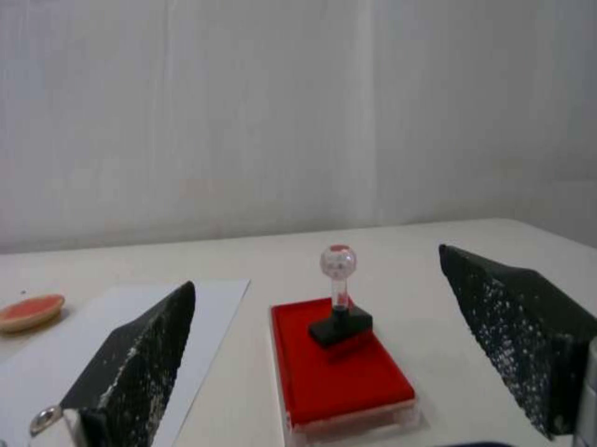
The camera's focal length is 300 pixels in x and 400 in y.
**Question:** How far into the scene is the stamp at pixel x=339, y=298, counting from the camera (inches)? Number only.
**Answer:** 9

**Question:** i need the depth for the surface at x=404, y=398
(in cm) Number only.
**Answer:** 18

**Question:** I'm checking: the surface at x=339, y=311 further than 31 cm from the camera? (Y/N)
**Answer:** N

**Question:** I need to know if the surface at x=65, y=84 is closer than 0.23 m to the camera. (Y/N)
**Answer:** N

